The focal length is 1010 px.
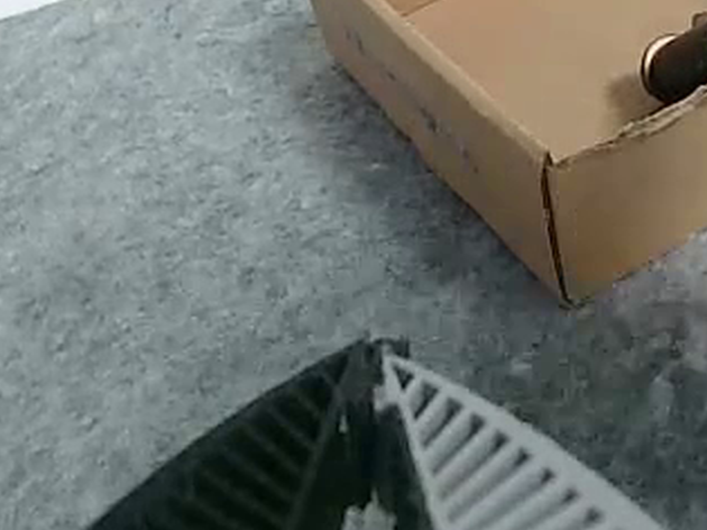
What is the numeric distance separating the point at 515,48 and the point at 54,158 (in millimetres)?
164

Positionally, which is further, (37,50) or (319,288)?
(37,50)

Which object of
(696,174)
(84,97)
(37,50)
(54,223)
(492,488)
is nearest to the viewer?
(492,488)

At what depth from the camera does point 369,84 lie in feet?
1.06

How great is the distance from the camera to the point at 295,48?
1.216ft

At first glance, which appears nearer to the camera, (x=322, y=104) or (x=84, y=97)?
(x=322, y=104)

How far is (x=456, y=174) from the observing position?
28.0 cm

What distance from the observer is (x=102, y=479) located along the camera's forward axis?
0.26m

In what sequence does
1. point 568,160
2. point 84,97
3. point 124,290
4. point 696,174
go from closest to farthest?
1. point 568,160
2. point 696,174
3. point 124,290
4. point 84,97

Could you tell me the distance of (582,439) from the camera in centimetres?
22.6

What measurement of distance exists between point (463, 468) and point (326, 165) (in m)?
0.22

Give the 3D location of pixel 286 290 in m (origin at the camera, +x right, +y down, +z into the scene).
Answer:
(-0.019, 0.007, 0.285)

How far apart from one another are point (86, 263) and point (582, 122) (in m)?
0.16

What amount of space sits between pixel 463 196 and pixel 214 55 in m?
0.14

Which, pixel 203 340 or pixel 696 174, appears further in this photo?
pixel 203 340

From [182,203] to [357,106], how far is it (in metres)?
0.07

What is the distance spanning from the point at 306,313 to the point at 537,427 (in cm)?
7.5

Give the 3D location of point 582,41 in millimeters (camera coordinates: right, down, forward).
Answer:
(75, -73, 324)

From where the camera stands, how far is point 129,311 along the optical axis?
0.30 m

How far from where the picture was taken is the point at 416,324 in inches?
10.37

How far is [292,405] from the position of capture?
0.393 ft

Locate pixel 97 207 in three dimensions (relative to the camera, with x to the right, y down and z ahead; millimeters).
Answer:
(-83, -19, 336)

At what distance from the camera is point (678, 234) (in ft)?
0.83
